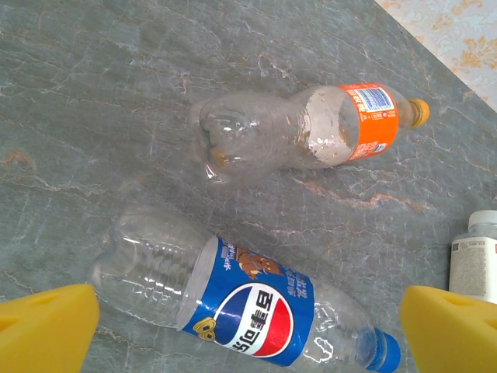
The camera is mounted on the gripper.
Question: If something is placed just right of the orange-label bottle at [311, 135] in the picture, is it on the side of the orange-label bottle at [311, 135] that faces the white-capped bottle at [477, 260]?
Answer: yes

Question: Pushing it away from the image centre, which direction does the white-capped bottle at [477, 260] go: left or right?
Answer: right

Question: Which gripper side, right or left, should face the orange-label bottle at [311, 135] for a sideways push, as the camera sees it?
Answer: right

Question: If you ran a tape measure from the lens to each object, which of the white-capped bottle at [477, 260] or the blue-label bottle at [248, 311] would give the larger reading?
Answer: the white-capped bottle

